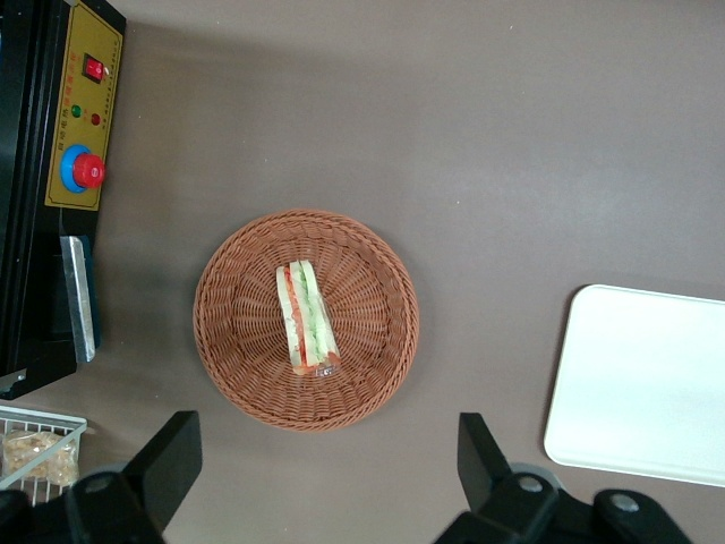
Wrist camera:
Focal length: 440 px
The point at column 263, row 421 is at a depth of 23 in.
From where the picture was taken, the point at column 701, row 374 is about 24 in away.
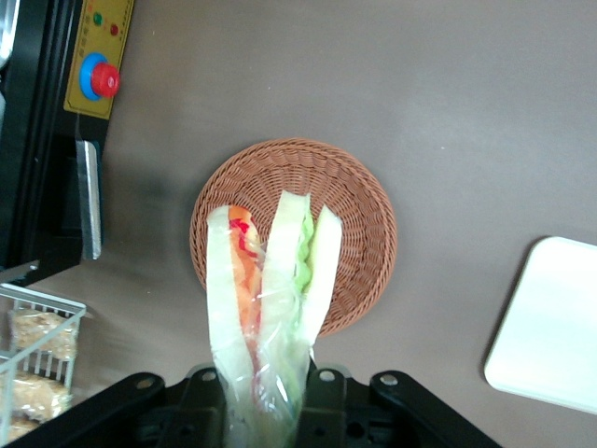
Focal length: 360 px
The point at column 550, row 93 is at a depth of 20 in.
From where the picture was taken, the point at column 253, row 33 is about 20 in away.
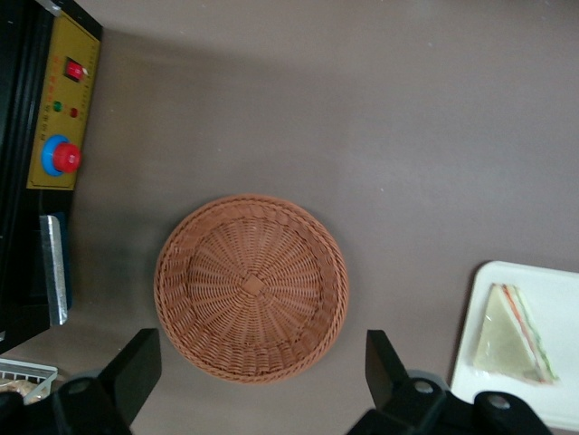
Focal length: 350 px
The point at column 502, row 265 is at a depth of 22 in.
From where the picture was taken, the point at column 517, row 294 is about 22 in away.
